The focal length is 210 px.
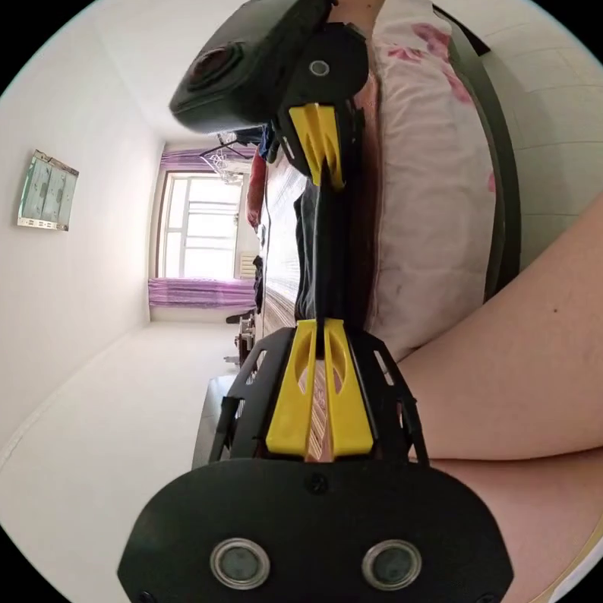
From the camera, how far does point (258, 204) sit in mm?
1842

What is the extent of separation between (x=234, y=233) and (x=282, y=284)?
15.653ft

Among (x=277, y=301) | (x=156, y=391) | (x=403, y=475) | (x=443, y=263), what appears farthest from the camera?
(x=156, y=391)

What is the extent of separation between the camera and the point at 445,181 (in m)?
0.209

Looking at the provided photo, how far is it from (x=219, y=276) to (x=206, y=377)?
2.927 m

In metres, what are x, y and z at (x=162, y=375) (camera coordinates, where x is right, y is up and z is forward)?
(-2.150, -1.080, 2.784)

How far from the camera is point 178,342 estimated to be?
392.4 centimetres

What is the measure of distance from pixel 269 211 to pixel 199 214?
14.881ft

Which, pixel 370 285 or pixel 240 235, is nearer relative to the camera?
pixel 370 285

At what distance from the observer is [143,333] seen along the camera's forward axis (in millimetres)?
4068

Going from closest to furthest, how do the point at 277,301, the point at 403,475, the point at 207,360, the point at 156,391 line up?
the point at 403,475, the point at 277,301, the point at 156,391, the point at 207,360

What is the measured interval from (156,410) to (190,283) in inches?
131.83

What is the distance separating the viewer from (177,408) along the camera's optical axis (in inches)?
85.44

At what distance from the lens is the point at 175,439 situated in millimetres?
1701

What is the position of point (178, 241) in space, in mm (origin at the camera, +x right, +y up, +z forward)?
(-3108, 1541, 4877)

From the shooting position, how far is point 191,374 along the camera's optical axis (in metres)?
2.991

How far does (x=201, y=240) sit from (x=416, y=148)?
5.648 m

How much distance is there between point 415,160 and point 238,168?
4482mm

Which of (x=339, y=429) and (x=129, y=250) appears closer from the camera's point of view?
(x=339, y=429)

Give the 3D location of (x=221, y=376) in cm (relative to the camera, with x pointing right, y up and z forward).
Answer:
(-125.3, -112.5, 305.4)

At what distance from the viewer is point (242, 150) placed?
3.529 m

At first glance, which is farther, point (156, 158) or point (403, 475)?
point (156, 158)

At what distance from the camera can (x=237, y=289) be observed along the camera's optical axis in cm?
504.7
